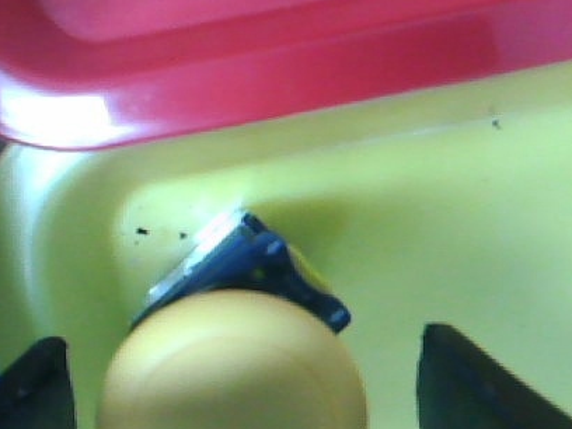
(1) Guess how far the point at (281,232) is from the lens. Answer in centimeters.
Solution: 17.3 cm
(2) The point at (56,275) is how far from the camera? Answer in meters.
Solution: 0.148 m
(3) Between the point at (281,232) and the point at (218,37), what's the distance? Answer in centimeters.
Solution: 5.1 cm
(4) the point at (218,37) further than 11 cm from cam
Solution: Yep
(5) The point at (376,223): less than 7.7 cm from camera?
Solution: Nope
